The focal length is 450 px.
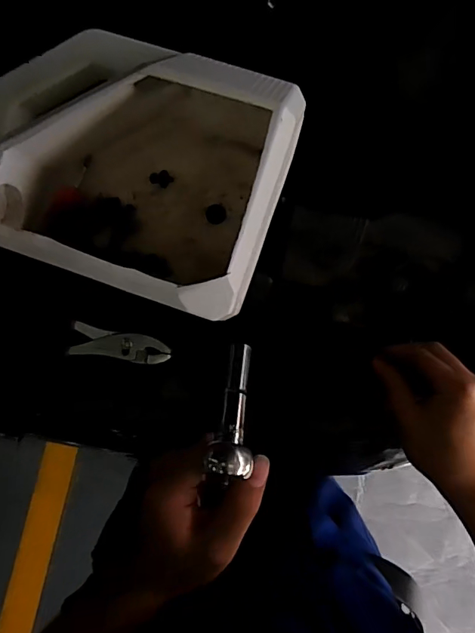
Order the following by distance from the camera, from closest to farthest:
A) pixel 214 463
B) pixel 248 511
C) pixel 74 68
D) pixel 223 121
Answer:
pixel 214 463 < pixel 248 511 < pixel 74 68 < pixel 223 121

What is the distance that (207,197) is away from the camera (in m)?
0.455

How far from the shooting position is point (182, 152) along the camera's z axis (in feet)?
1.492

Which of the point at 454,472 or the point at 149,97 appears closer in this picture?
the point at 454,472

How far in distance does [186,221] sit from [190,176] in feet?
0.154

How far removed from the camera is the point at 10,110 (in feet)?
1.324

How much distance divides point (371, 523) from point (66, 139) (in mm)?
1257

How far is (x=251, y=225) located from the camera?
345 millimetres

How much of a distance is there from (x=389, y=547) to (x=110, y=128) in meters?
1.296

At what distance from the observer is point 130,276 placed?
0.351m

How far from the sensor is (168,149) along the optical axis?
1.490ft

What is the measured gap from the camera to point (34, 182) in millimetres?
438

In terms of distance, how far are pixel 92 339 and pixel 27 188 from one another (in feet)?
0.526

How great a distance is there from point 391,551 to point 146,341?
1.154 metres

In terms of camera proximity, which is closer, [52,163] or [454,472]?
[454,472]

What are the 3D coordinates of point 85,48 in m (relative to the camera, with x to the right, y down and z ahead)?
(-0.136, -0.239, 0.398)

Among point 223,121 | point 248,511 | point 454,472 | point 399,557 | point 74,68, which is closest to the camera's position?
point 248,511

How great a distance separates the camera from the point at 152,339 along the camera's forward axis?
458 mm

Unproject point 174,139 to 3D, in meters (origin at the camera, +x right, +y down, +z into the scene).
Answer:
(-0.064, -0.180, 0.454)

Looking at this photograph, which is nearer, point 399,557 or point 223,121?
point 223,121

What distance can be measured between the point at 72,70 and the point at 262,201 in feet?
0.731

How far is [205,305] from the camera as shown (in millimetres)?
355

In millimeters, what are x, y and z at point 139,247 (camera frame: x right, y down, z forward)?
(-98, -69, 450)
